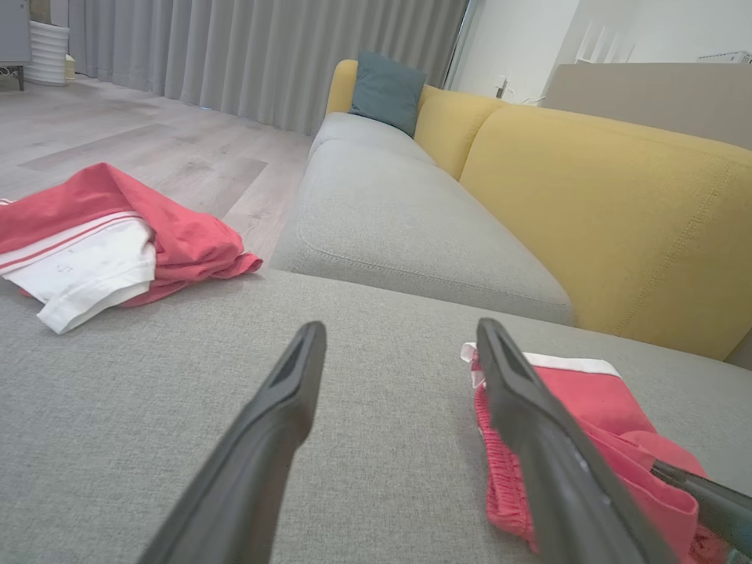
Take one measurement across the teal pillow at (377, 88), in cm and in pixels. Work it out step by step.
Real size ≈ 42.8 cm
Edges: (356, 80), (417, 104)
Apparent size = √((417 − 356)² + (104 − 80)²) = 66 px
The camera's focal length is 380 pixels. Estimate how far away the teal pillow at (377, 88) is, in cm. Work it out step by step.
Depth = focal length × real size / apparent size = 380 × 42.8 / 66 = 246.4 cm
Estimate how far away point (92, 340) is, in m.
0.260
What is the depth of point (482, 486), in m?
0.241
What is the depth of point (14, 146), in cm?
139.8
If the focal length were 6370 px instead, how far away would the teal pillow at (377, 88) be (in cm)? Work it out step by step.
Depth = focal length × real size / apparent size = 6370 × 42.8 / 66 = 4130.8 cm
